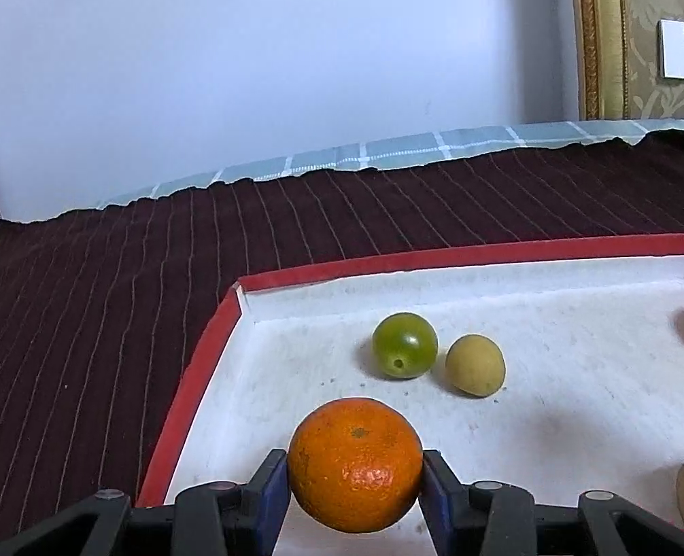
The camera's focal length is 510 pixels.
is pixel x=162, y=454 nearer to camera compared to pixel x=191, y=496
no
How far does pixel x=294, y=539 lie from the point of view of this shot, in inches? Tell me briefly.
Maybe 7.5 inches.
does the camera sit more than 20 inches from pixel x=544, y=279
no
